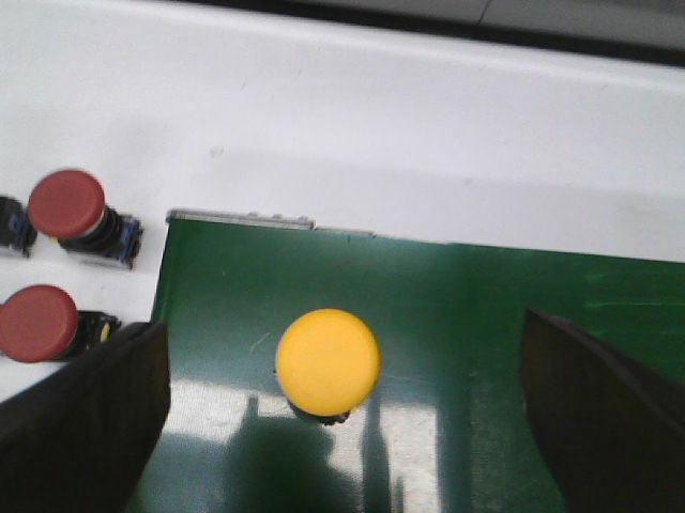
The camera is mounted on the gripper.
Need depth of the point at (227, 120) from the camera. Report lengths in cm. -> 37.7 centimeters
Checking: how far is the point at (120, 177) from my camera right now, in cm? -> 35.6 centimeters
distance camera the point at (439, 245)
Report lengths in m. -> 0.282 meters
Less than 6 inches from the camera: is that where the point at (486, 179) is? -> No
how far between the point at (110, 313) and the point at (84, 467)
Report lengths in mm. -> 271 millimeters
